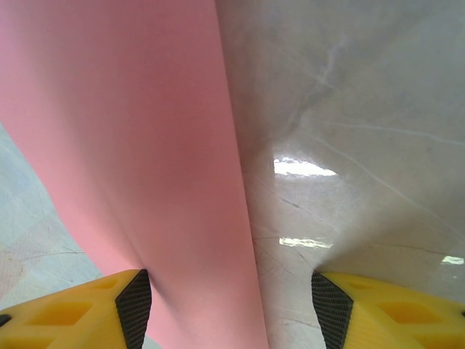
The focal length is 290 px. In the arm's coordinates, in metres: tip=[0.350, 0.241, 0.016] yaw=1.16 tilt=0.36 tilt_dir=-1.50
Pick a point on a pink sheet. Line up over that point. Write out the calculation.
Pink sheet: pixel (115, 109)
Spot straight below the gripper: (239, 268)
Error right in the picture: about -0.033 m
Error up in the picture: about 0.054 m
Picture right, in the arm's axes = (cos(yaw), sin(yaw)) = (cos(1.16), sin(1.16)) = (0.399, 0.917)
Picture up, in the arm's axes = (-sin(yaw), cos(yaw)) = (-0.917, 0.399)
Move = error right * picture right + error up * picture up = -0.033 * (0.399, 0.917) + 0.054 * (-0.917, 0.399) = (-0.063, -0.009) m
Goal = tip + move = (0.350, 0.241) + (-0.063, -0.009) = (0.287, 0.232) m
Length of the move = sqrt((-0.063)^2 + (-0.009)^2) = 0.064 m
Lined up before moving (within 0.02 m)? 0.064 >= 0.02, so no
